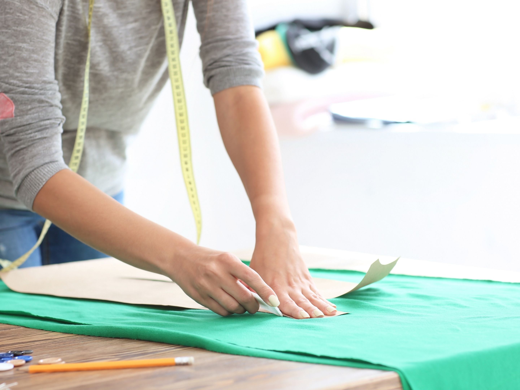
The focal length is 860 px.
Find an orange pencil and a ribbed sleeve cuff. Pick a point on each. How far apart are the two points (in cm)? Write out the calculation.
Orange pencil: pixel (109, 365), depth ≈ 91.2 cm
Ribbed sleeve cuff: pixel (234, 78), depth ≈ 140.4 cm
Gap in the image plane ≈ 39.1 cm
Depth gap = 140.4 − 91.2 = 49.2 cm
Total distance = √(gap in the image plane² + depth gap²) = √(39.1² + 49.2²) = 62.8 cm
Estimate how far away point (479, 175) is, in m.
2.049
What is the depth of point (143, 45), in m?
1.486
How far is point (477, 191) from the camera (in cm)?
205.4
